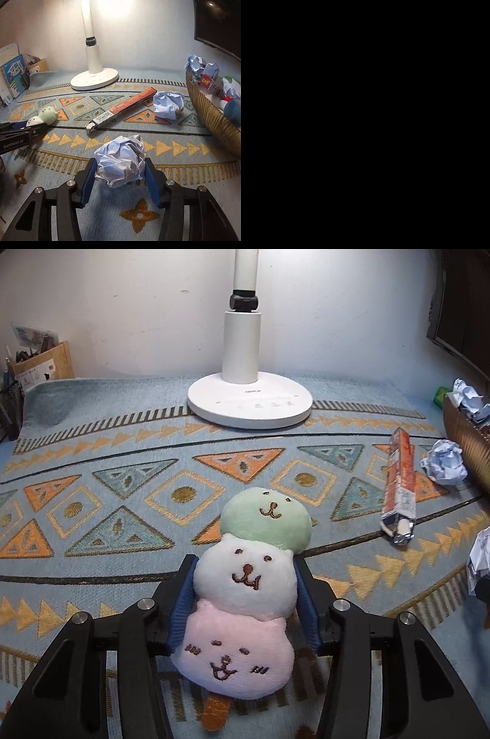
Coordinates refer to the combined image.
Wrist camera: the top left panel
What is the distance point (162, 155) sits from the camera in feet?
0.49

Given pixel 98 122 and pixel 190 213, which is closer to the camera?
pixel 190 213

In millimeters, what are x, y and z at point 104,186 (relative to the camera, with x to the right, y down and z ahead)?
(-19, 80, 123)

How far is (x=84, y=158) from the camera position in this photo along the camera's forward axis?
0.506 ft

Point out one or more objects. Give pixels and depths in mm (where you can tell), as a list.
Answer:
- small red package (208, 81): 116 mm
- dark blue plush (234, 113)

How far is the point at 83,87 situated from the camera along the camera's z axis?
297 millimetres

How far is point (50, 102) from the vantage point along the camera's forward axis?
289 millimetres

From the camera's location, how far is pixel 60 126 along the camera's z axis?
0.21 m

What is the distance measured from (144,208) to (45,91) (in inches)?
18.39

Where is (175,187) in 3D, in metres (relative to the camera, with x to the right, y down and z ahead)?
(0.040, 0.047, 0.064)

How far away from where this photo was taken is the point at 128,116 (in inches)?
8.42

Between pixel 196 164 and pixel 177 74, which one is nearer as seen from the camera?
pixel 196 164

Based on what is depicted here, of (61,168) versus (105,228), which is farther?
(61,168)

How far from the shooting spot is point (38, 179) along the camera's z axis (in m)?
0.13

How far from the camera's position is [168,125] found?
189mm

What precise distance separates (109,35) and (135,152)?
41.8cm

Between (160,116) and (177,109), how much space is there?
0.113 feet

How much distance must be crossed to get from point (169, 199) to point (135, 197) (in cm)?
6.7
